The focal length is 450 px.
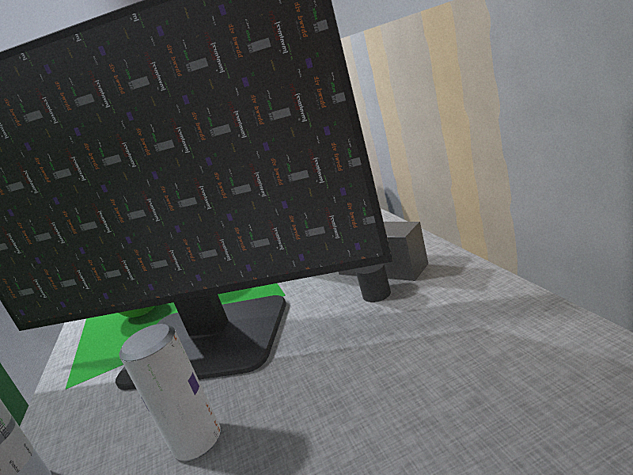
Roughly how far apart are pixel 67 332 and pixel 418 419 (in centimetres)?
67.3

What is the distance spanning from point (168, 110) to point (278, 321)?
0.31 metres

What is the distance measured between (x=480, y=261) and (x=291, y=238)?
281 millimetres

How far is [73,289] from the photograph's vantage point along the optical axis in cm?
63.3

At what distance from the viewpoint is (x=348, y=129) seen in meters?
0.49

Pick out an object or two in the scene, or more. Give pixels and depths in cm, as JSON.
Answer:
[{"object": "cylinder", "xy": [373, 283], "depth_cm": 60.9}, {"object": "monitor", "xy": [183, 170], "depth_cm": 53.9}, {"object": "can", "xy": [171, 391], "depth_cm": 41.5}]

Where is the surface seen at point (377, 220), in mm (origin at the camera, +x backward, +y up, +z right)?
(-535, 20, 73)

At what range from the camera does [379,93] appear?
36.02 inches

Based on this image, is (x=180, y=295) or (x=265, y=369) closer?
(x=265, y=369)

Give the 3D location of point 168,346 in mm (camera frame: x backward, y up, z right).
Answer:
(-410, -100, -135)

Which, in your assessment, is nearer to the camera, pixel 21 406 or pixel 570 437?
pixel 570 437

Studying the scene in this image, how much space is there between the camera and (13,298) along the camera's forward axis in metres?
0.65

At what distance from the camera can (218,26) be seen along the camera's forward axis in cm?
46.8

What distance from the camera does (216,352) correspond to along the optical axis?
1.954 ft

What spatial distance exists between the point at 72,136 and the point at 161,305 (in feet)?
1.18

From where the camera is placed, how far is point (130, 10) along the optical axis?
0.47 m

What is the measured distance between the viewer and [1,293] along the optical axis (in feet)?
2.14

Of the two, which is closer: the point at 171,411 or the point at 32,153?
the point at 171,411
